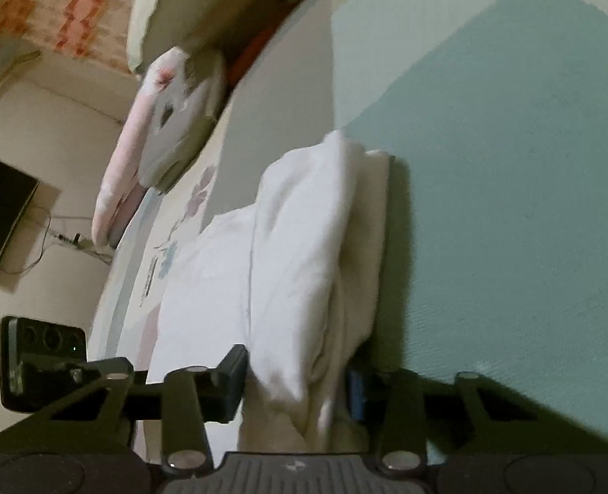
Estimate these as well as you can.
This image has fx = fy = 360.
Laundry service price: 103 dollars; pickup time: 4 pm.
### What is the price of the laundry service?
The laundry service costs 103 dollars.

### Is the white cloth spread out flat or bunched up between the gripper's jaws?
It is bunched up between the jaws.

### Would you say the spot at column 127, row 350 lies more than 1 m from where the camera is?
no

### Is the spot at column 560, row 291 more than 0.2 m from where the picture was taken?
no

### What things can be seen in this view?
White cloth, patterned bed sheet, pillows, black gripper, cables

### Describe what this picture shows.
A black gripper is at a piece of white cloth lying on a bed with a patterned sheet, with pillows or cushions further back.

